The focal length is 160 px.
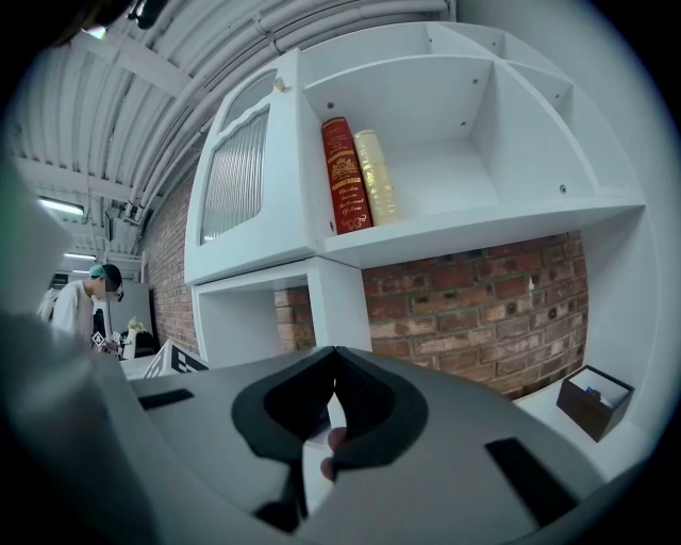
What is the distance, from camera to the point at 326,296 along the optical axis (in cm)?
16.7

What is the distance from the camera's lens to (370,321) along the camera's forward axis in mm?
437

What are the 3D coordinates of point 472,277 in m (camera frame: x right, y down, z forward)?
(0.351, 0.021, 0.350)

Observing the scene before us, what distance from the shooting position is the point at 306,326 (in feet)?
1.65

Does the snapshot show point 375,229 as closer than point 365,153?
Yes

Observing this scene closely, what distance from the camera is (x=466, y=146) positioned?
30.7cm

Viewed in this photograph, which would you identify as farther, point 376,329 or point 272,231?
point 376,329

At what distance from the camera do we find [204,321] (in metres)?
0.25

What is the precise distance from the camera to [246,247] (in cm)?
17.8

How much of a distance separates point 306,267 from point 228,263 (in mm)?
116

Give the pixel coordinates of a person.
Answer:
(80, 303)

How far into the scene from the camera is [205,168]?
252 millimetres

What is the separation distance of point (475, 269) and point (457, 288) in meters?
0.07

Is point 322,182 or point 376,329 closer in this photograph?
point 322,182

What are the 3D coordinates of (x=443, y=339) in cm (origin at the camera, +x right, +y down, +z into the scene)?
(27.7, 18.6, 36.5)

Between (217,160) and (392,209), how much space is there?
358 mm

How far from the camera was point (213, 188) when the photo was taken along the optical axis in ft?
0.78

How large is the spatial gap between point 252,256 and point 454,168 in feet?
1.61
